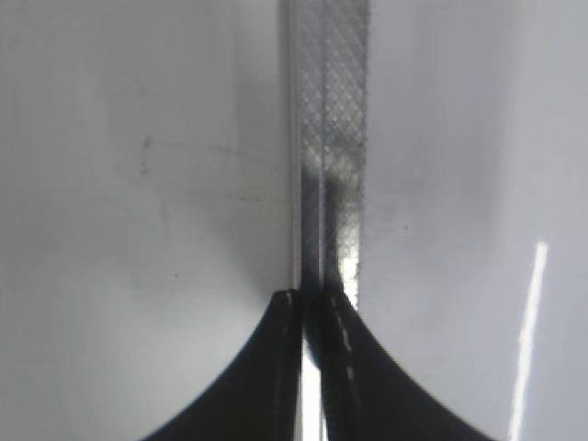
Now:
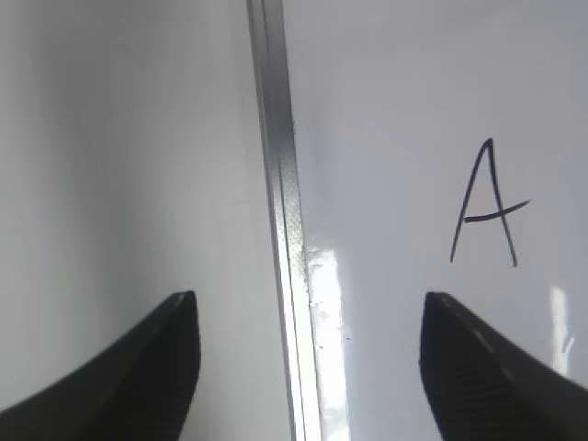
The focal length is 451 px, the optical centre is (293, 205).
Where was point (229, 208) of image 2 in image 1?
[191, 153]
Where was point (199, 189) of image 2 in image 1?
[115, 99]
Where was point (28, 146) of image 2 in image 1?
out of view
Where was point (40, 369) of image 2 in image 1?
out of view
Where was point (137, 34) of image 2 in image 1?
out of view
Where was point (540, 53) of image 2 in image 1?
out of view
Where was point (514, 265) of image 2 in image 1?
out of view
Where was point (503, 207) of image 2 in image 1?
out of view
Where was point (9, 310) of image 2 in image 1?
out of view
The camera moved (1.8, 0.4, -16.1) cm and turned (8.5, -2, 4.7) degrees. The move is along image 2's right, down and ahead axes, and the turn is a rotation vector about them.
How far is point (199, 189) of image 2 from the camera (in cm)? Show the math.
In image 1: (115, 99)
Lens distortion: small
Without the rotation = (115, 99) rotated by (-8.5, 2, -4.7) degrees = (131, 182)
Disparity in x = 131 - 199 = -68 px
Pixels from centre = 131 - 293 = -162 px
Depth = (focal length · move right - pixels from centre · move ahead) / disparity = (451 · 1.8 - (-162) · (-16.1)) / (-68) = (811.8 - 2608.2) / (-68) = -1796.4 / (-68) = 26.4 cm
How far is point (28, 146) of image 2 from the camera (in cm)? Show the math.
In image 1: out of view, so can't triangulate
Depth ≈ 25.6 cm
